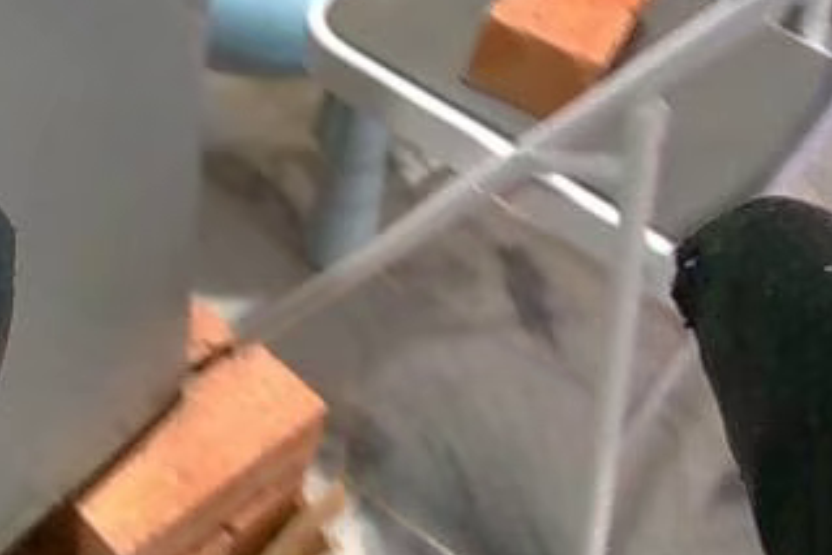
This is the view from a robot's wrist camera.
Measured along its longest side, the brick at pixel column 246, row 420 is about 21.3 centimetres.
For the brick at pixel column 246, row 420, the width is 8.8 centimetres.
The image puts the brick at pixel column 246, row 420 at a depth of 81.5 centimetres.
